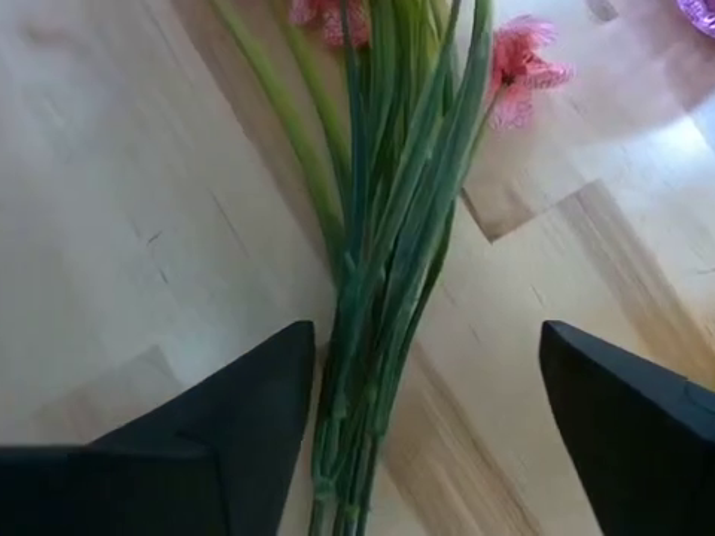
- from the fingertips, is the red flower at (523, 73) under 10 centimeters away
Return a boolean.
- True
